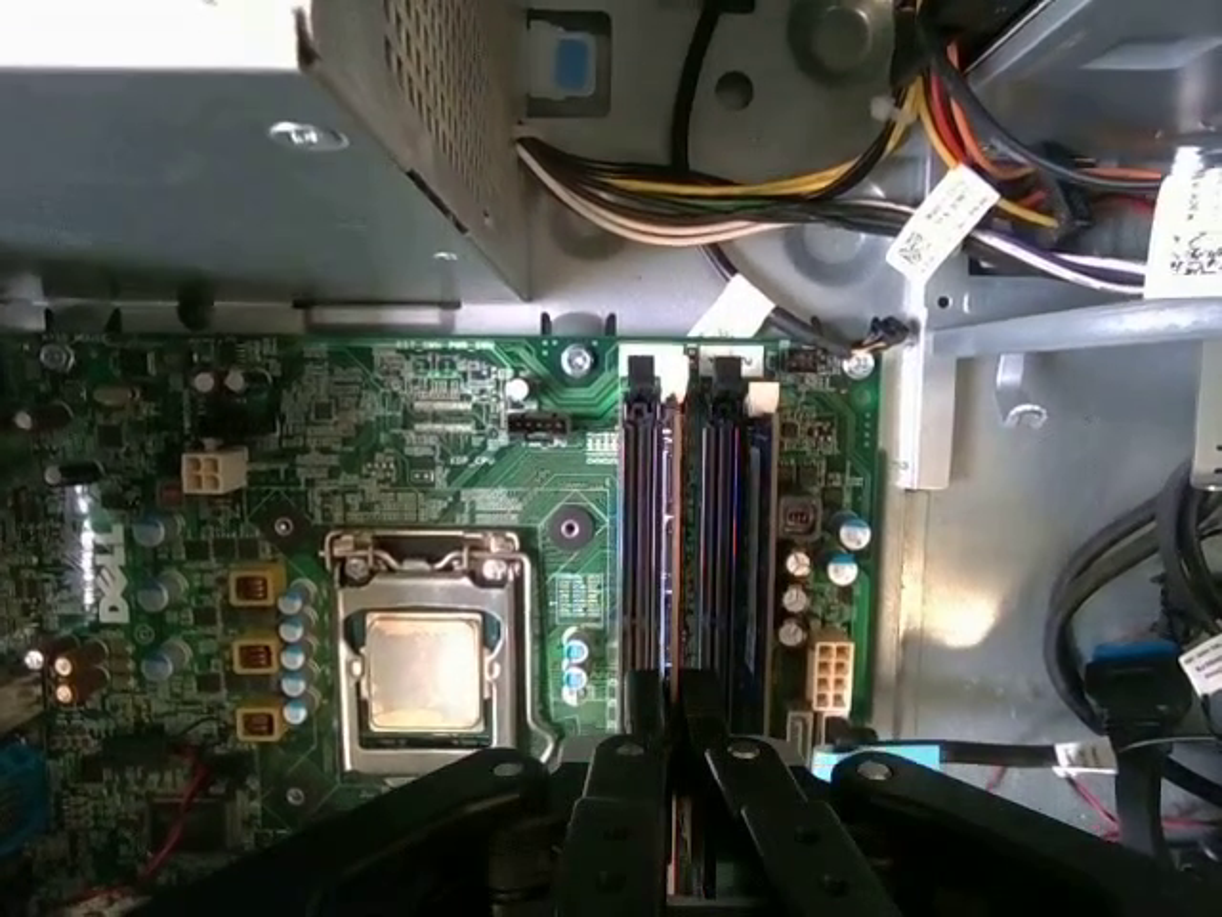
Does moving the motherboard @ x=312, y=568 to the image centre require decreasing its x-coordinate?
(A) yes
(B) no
B
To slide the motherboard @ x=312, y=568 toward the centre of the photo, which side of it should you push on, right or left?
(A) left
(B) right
A
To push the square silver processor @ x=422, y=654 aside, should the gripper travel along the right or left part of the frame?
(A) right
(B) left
B
